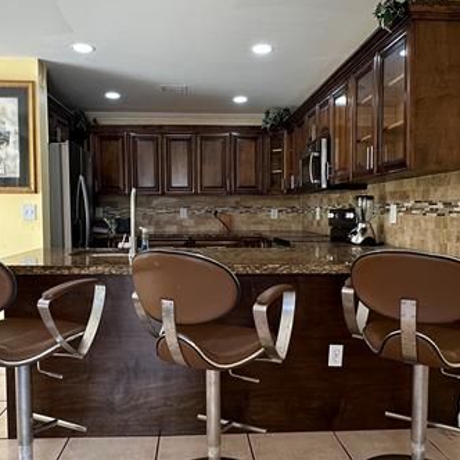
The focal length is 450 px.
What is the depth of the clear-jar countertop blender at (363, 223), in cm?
343.4
